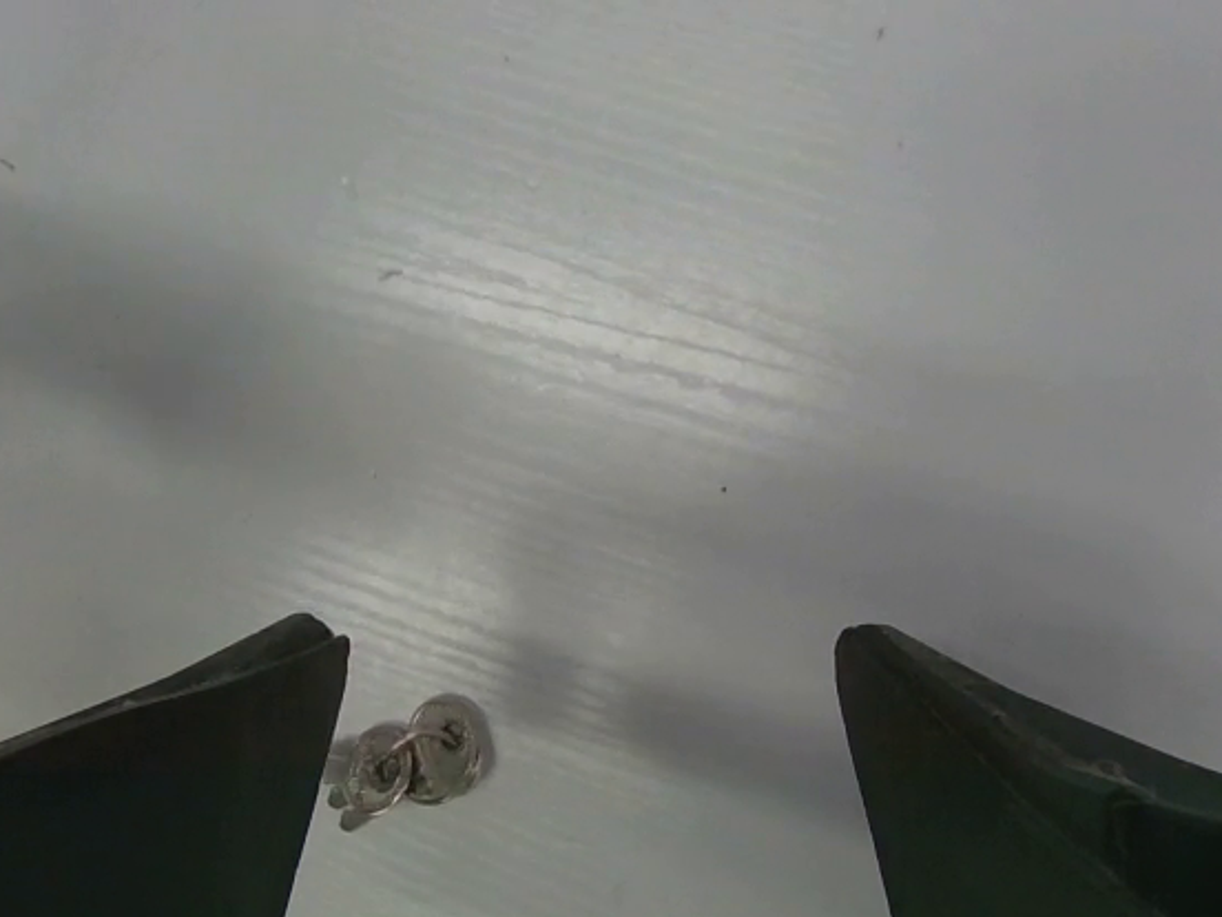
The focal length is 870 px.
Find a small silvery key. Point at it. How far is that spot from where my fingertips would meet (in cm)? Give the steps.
Where the fingertips would meet: pixel (586, 633), depth: about 14.9 cm
Small silvery key: pixel (412, 756), depth: about 20.4 cm
Forward = object depth - fingertip depth = 20.4 - 14.9 = 5.5 cm
Right of the fingertips: about -4.2 cm
Down from the fingertips: about 3.6 cm
Distance = sqrt(forward^2 + right^2 + down^2) = sqrt(5.5^2 + (-4.2)^2 + 3.6^2) = 7.8 cm
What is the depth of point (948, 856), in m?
0.10
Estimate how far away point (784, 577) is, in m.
0.19
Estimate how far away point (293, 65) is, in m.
0.20
